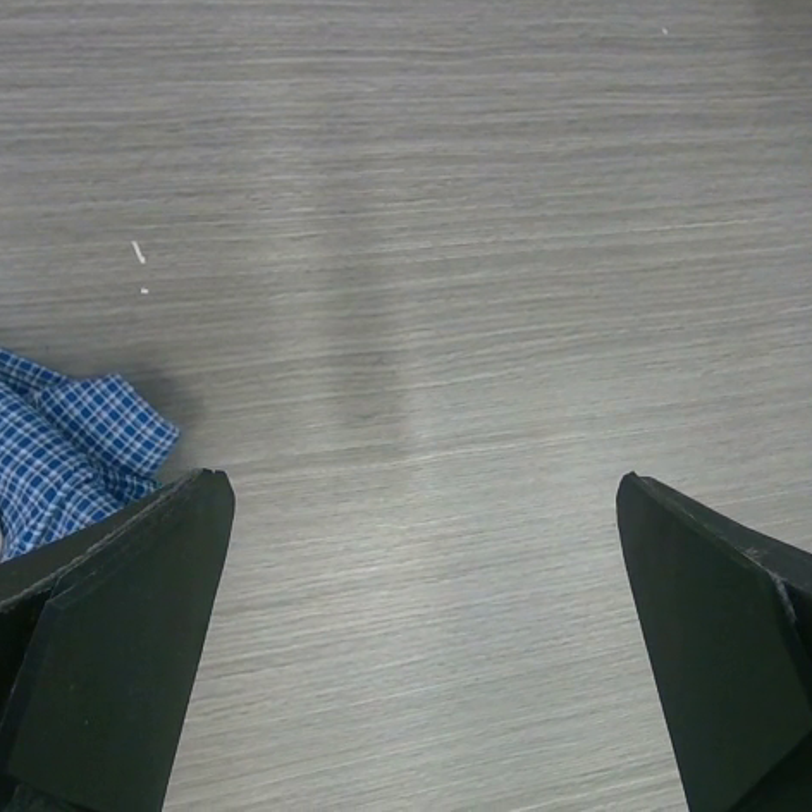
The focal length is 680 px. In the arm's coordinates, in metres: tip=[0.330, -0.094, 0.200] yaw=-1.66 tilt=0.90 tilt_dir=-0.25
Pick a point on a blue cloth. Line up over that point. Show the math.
Blue cloth: pixel (64, 449)
Going straight down, the gripper lands at: (352, 441)
Gap right in the picture ~ -0.118 m
Gap up in the picture ~ 0.001 m
Picture right, in the arm's axes = (cos(yaw), sin(yaw)) = (cos(-1.66), sin(-1.66)) = (-0.089, -0.996)
Picture up, in the arm's axes = (-sin(yaw), cos(yaw)) = (0.996, -0.089)
Move = gap right * picture right + gap up * picture up = -0.118 * (-0.089, -0.996) + 0.001 * (0.996, -0.089) = (0.011, 0.117) m
New position = tip + move = (0.330, -0.094) + (0.011, 0.117) = (0.341, 0.023) m
Distance to move = sqrt(0.011**2 + 0.117**2) = 0.118 m
Lined up before moving (within 0.02 m)? 0.118 >= 0.02, so no
